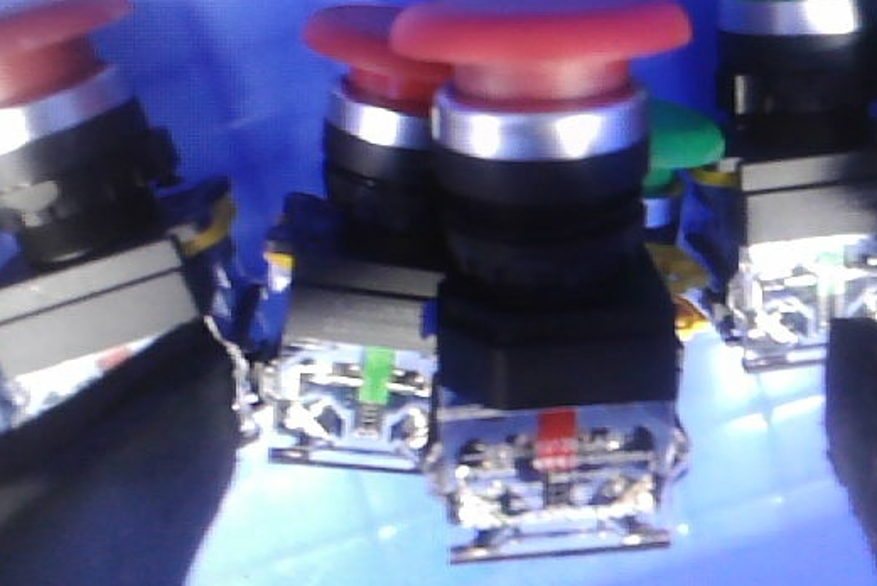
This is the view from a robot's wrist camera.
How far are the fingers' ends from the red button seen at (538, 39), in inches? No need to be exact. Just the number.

2

